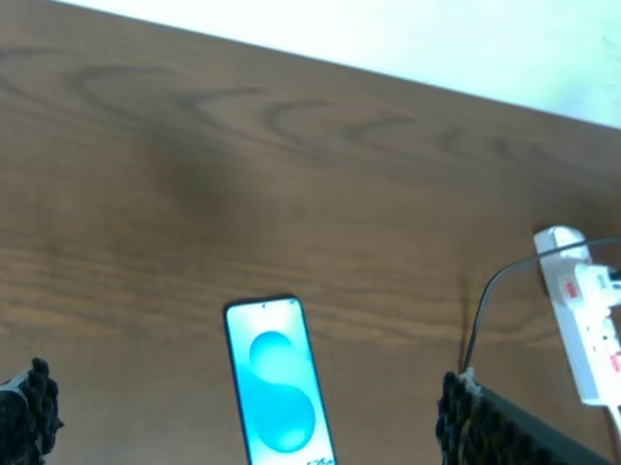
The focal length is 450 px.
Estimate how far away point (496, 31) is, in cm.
53.4
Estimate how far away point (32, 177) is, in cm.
39.9
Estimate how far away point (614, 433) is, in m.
0.495
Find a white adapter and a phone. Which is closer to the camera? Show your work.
White adapter: pixel (584, 291), depth ≈ 48.3 cm
Phone: pixel (290, 446), depth ≈ 37.5 cm
Compare the depths: 37.5 < 48.3
Closer: phone
